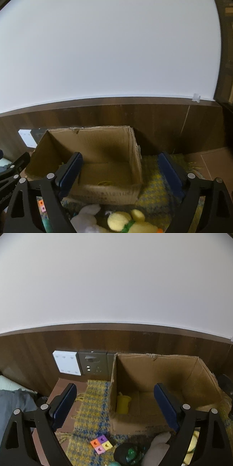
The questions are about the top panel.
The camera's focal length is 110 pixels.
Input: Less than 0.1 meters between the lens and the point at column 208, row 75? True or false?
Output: false
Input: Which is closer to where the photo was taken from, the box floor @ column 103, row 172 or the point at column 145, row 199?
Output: point at column 145, row 199
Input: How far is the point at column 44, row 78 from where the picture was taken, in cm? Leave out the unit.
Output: 26
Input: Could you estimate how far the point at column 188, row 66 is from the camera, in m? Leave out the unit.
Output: 0.23
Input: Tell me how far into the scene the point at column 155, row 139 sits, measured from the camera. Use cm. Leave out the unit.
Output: 31
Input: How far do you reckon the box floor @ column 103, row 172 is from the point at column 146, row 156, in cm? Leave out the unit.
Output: 15
